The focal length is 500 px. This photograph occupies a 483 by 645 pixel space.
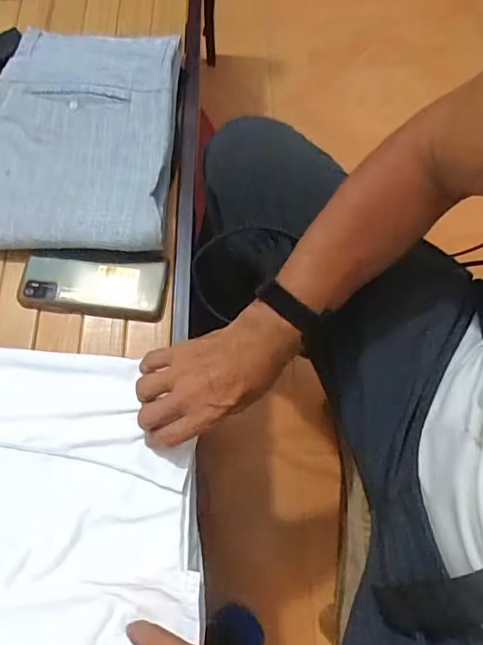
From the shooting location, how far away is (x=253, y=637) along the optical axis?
780 millimetres

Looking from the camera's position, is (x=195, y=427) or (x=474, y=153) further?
(x=195, y=427)

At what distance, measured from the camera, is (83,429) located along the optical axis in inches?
19.53

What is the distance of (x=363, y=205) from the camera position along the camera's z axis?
387mm

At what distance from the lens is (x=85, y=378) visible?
51.5 cm

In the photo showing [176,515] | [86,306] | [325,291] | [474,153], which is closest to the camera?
[474,153]

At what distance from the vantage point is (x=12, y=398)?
50.7 cm

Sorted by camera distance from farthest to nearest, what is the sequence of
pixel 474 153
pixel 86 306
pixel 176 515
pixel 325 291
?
pixel 86 306, pixel 176 515, pixel 325 291, pixel 474 153

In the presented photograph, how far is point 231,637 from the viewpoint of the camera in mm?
764

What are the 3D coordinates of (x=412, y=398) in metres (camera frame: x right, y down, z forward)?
(0.152, 0.067, 0.461)

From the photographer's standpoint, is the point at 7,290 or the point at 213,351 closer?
the point at 213,351

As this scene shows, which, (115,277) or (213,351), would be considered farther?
(115,277)

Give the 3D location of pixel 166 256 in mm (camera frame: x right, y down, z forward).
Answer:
(-86, -76, 560)

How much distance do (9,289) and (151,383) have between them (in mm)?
237

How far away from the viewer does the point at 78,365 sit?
1.699 feet

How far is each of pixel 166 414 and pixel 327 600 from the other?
21.36 inches

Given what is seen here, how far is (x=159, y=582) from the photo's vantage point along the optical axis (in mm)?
451

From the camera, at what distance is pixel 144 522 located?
47.2 centimetres

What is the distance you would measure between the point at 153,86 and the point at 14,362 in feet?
1.185

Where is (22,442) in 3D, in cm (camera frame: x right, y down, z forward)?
(-21.9, 11.8, 49.1)

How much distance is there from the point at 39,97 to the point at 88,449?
0.426 m

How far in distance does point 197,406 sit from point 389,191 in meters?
0.238

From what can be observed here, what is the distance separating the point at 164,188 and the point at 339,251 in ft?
0.812
